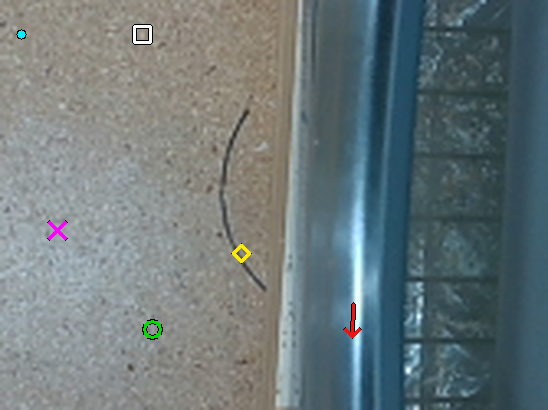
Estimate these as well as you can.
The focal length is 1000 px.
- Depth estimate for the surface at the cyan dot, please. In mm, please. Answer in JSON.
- {"value_mm": 400}
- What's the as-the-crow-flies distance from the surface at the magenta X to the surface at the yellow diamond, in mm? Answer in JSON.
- {"value_mm": 74}
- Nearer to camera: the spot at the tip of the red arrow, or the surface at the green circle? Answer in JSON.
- {"value": "spot at the tip of the red arrow"}
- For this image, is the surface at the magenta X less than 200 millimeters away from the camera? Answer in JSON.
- {"value": false}
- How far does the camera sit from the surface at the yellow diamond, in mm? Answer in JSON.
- {"value_mm": 419}
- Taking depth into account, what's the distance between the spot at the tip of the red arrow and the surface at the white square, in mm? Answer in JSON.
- {"value_mm": 265}
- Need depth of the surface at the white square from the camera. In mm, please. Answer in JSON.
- {"value_mm": 405}
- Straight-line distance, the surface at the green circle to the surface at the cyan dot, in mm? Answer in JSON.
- {"value_mm": 128}
